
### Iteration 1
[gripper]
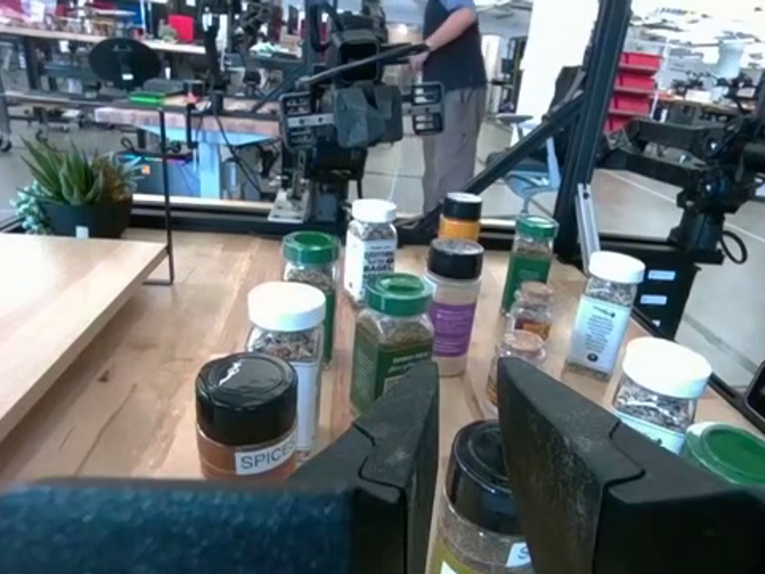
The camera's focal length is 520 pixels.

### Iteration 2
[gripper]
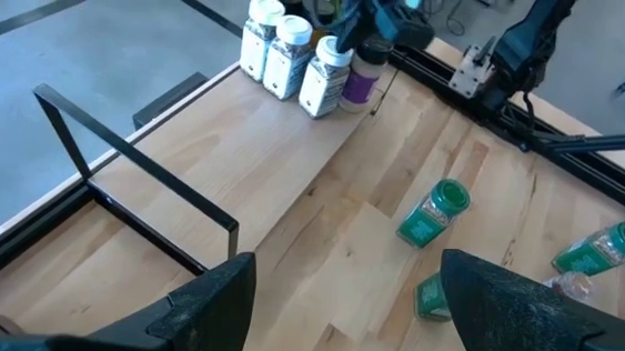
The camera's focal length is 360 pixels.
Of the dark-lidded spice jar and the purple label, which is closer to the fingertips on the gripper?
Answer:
the dark-lidded spice jar
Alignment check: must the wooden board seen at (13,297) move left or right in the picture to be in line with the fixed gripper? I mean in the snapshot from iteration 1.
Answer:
right
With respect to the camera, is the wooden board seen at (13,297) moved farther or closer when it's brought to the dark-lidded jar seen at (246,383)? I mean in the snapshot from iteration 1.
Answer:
closer
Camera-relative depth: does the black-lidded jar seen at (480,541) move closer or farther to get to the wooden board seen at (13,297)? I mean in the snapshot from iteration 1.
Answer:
farther
